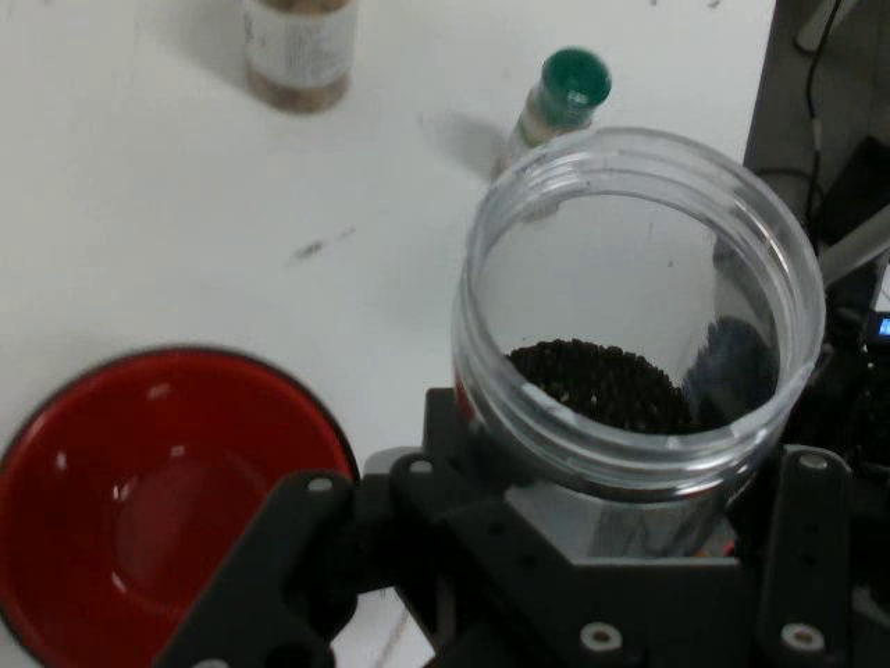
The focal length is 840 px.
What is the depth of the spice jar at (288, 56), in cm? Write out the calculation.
Physical span ≈ 5.9 cm
Endpoints: (246, 56), (352, 56)
Span in pixels = 352 - 246 = 106 px
Distance = focal length × physical span / span in pixels = 840 × 5.9 / 106 = 46.8 cm
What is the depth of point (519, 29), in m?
0.566
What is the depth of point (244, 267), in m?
0.473
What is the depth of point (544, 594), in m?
0.101
